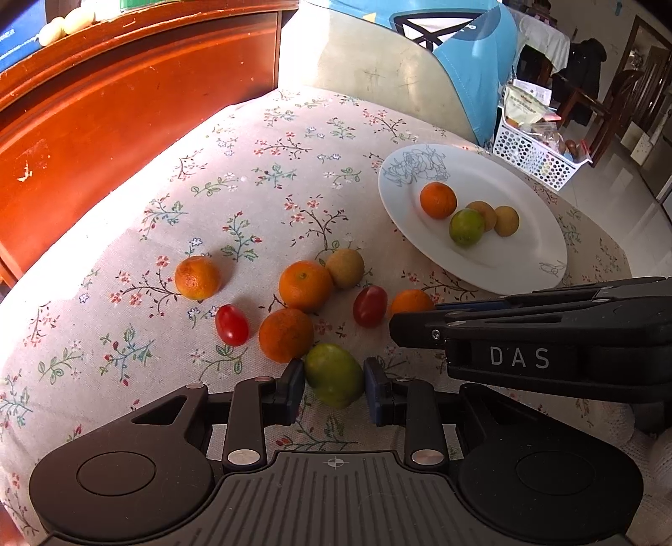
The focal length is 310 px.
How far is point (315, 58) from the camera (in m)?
0.37
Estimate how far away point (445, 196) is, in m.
0.24
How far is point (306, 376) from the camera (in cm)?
14.9
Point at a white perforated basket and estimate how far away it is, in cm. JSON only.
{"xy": [533, 155], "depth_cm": 99.4}
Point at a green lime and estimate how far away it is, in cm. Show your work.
Position in the image: (334, 374)
Opposite edges: (314, 346), (352, 402)
Span in the image = √((352 − 314)² + (402 − 346)²) = 68 px
True span ≈ 3.3 cm
Depth = focal length × true span / span in the image = 310 × 3.3 / 68 = 15.0 cm
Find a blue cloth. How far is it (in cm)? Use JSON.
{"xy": [474, 54], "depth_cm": 27.3}
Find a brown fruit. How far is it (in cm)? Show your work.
Position in the image: (345, 267)
Opposite edges: (337, 249), (355, 285)
Span in the image = √((355 − 337)² + (285 − 249)²) = 40 px
True span ≈ 2.7 cm
Depth = focal length × true span / span in the image = 310 × 2.7 / 40 = 20.9 cm
